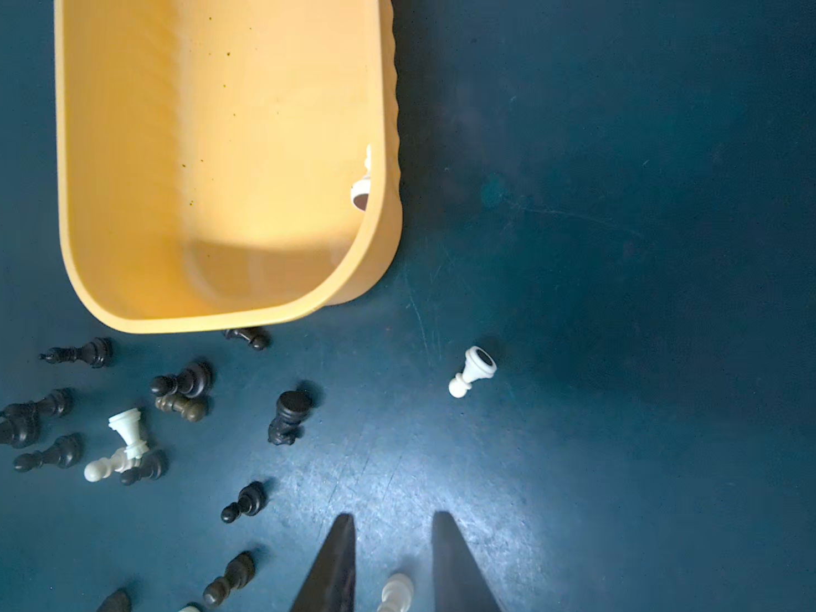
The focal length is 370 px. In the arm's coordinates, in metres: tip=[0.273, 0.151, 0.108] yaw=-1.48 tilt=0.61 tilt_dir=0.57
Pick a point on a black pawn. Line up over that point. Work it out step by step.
Black pawn: pixel (251, 497)
Spot straight below the gripper: (442, 446)
Offset right in the picture: about -0.112 m
Offset up in the picture: about -0.034 m
Picture right, in the arm's axes = (cos(yaw), sin(yaw)) = (cos(-1.48), sin(-1.48)) = (0.091, -0.996)
Picture up, in the arm's axes = (-sin(yaw), cos(yaw)) = (0.996, 0.091)
Move = offset right * picture right + offset up * picture up = -0.112 * (0.091, -0.996) + (-0.034) * (0.996, 0.091) = (-0.044, 0.108) m
Target = tip + move = (0.273, 0.151) + (-0.044, 0.108) = (0.229, 0.259) m
Length of the move = sqrt((-0.044)^2 + 0.108^2) = 0.117 m
Lined up already (within 0.02 m)? 0.117 >= 0.02, so no
